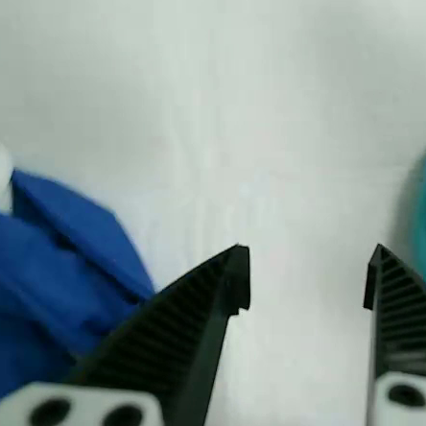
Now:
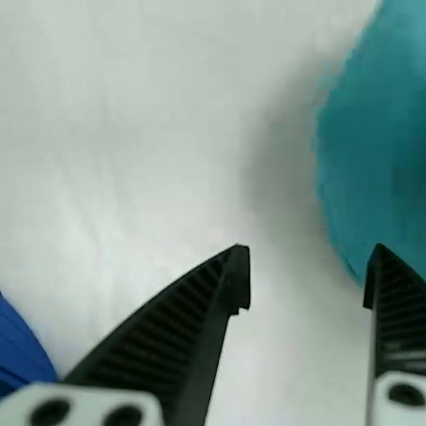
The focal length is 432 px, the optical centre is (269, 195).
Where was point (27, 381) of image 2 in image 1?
[135, 285]
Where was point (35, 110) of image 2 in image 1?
[154, 65]
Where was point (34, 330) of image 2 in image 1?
[137, 249]
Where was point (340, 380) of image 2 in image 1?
hidden
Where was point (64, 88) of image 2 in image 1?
[179, 47]
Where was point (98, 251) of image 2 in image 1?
[196, 184]
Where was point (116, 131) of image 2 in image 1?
[219, 84]
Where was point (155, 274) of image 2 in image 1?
[242, 206]
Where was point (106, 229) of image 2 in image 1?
[204, 166]
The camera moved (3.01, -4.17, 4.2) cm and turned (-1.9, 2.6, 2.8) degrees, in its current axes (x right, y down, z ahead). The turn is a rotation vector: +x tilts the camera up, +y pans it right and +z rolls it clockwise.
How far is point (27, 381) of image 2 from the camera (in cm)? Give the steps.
In image 1: (135, 285)
Lens distortion: small
Corrected for the turn = (135, 285) rotated by (1.9, -2.6, -2.8) degrees = (118, 278)
Shift in y = 278 - 381 = -103 px
Pixels from centre = 278 - 195 = 83 px
Depth = (focal length * move down - pixels from centre * move ahead) / shift = (432 * (-4.17) - 83 * 4.2) / (-103) = (-1801.44 - 348.6) / (-103) = -2150.04 / (-103) = 20.9 cm
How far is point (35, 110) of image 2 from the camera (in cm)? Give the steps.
In image 1: (154, 65)
Lens distortion: small
Corrected for the turn = (154, 65) rotated by (1.9, -2.6, -2.8) degrees = (125, 54)
Shift in x = 125 - 35 = 90 px
Pixels from centre = 125 - 269 = -144 px
Depth = (focal length * move right - pixels from centre * move ahead) / shift = (432 * 3.01 - (-144) * 4.2) / 90 = (1300.32 - (-604.8)) / 90 = 1905.12 / 90 = 21.2 cm
